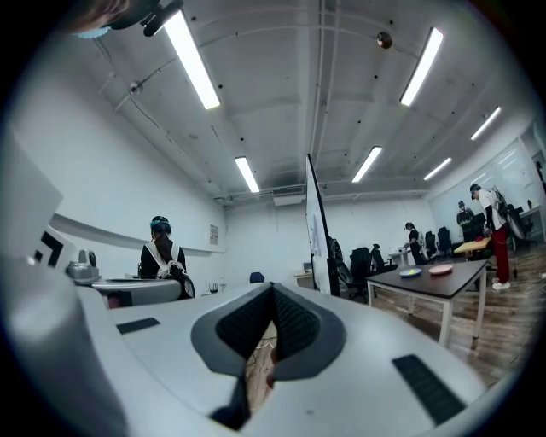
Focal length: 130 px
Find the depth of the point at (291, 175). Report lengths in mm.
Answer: about 3549 mm
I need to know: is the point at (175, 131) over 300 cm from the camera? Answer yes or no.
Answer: no
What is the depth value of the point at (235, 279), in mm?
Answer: about 3704 mm
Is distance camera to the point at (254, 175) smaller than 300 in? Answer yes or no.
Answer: yes
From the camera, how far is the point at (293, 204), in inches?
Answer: about 165.8 in
